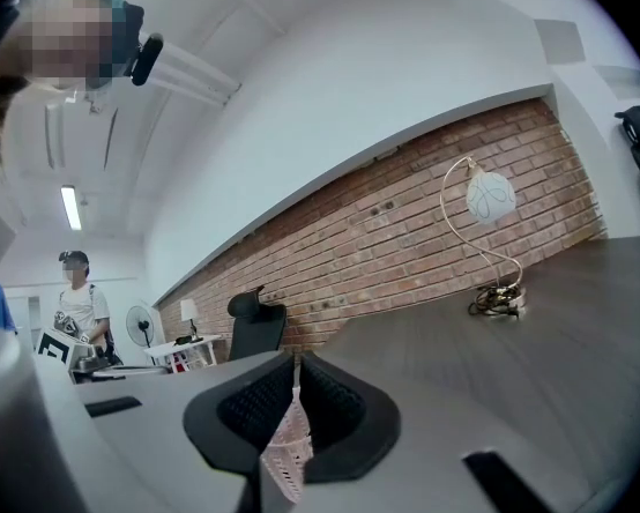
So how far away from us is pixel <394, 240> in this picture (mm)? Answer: around 752 mm
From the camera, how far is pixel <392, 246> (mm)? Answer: around 757 mm
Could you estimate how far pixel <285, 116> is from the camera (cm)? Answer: around 88.7 cm
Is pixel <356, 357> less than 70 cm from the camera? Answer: yes
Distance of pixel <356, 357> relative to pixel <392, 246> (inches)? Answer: around 20.3 in
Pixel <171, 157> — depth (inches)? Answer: around 69.9 in
